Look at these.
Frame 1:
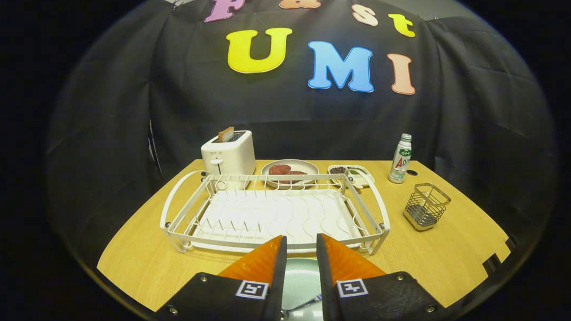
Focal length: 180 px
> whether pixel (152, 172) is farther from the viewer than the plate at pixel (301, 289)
yes
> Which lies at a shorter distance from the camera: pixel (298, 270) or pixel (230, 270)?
pixel (230, 270)
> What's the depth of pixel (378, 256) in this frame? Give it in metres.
0.257 metres
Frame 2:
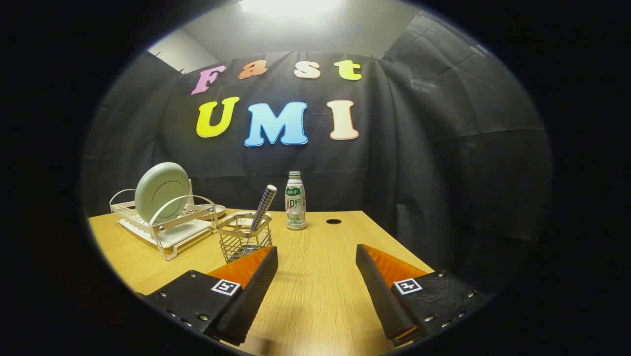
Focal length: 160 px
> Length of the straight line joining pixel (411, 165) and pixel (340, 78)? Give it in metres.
0.696 metres
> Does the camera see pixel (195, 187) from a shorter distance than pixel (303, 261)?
no
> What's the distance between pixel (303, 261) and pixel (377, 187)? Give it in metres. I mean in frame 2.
0.559 metres
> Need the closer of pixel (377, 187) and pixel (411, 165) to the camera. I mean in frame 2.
pixel (411, 165)
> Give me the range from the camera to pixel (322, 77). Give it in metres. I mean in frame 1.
0.737 metres
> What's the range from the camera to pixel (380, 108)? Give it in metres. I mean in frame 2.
0.747 metres
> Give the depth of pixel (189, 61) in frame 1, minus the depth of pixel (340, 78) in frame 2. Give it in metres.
-0.123 metres
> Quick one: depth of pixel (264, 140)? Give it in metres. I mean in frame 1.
0.827 metres
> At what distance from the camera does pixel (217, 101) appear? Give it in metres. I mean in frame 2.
0.709 metres
